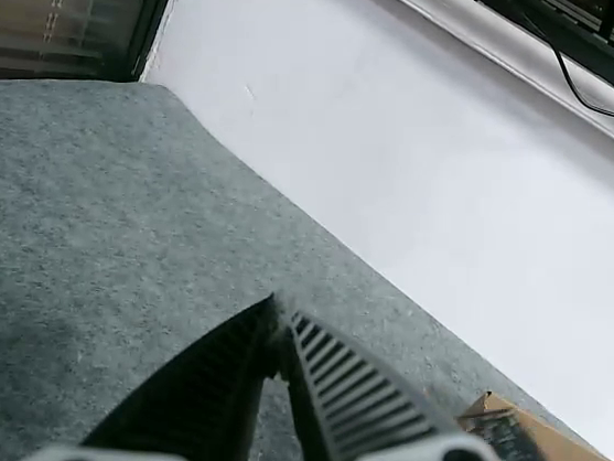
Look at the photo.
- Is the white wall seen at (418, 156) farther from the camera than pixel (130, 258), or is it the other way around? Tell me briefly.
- the white wall seen at (418, 156)
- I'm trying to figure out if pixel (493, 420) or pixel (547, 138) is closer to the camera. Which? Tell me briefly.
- Pixel (493, 420) is closest.
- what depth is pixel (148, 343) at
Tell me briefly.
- Its depth is about 329 mm.
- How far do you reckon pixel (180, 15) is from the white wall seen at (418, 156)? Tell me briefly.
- Estimated: 324 mm.
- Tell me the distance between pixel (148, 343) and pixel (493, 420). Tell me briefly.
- Approximately 259 mm.
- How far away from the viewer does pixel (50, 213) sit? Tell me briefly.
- It's 375 mm away.
